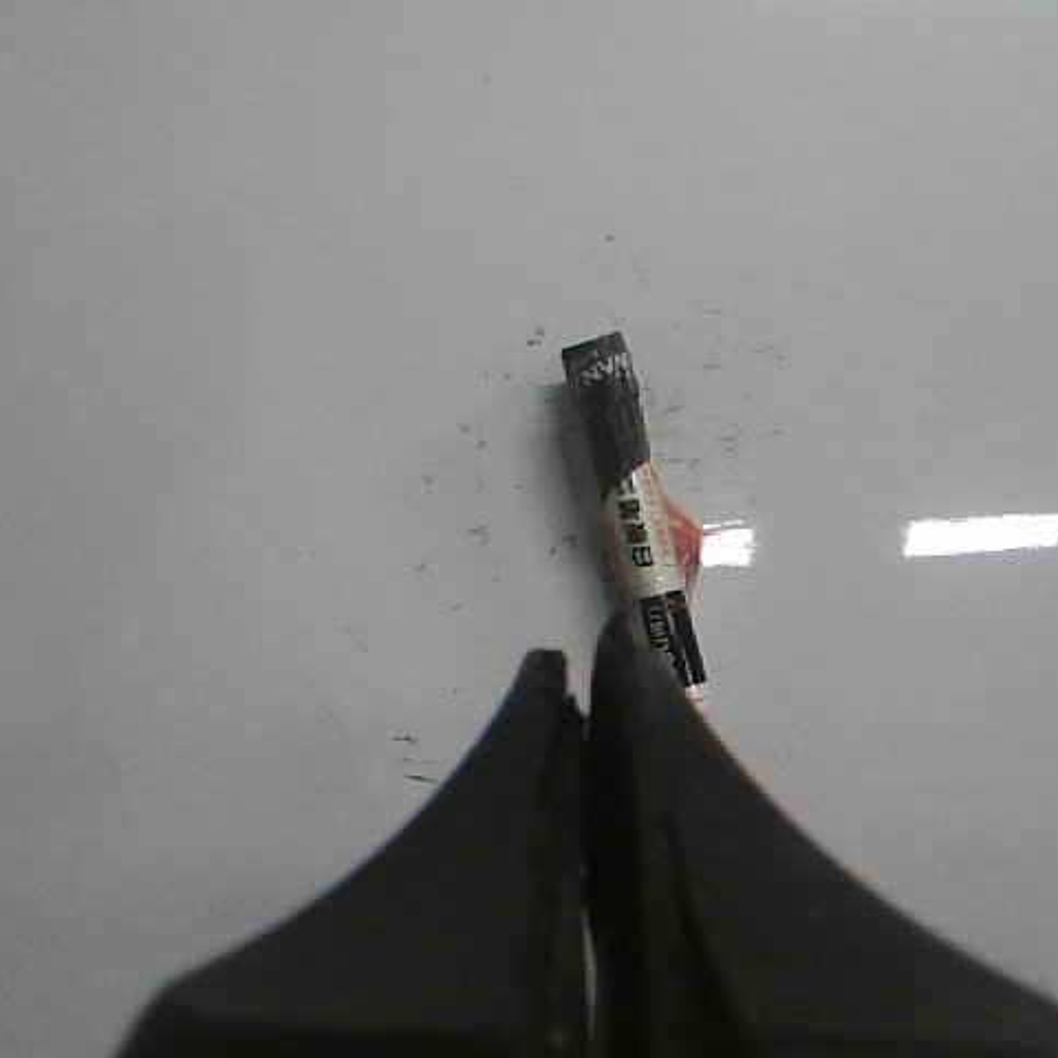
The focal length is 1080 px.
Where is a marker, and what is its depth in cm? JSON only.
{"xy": [649, 571], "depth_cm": 32.1}
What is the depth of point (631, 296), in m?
0.36
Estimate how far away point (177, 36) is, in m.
0.37
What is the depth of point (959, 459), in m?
0.35
